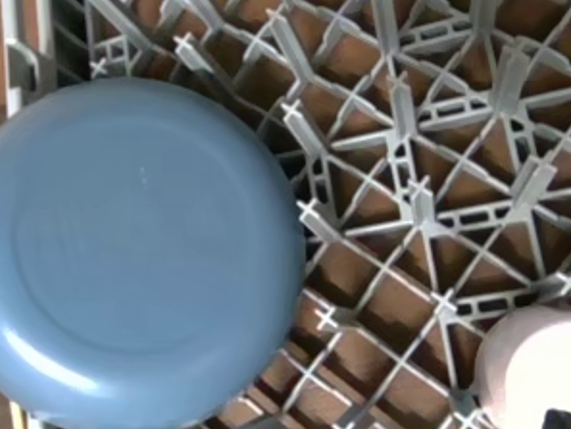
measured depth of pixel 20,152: 297 mm
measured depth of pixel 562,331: 262 mm
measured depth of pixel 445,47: 390 mm
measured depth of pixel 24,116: 309 mm
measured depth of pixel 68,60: 420 mm
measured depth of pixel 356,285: 382 mm
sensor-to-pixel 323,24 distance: 414 mm
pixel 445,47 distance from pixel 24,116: 247 mm
